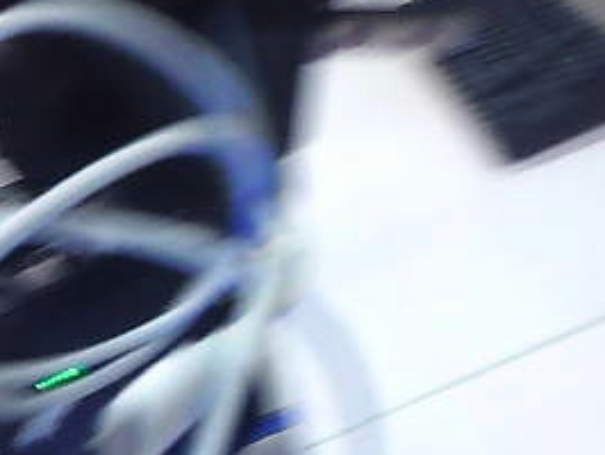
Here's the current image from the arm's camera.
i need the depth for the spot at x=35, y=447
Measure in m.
Roughly 0.495 m.
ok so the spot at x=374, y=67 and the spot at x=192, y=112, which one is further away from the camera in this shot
The spot at x=374, y=67, it's more distant.
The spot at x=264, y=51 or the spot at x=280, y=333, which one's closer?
Looks like the spot at x=264, y=51.
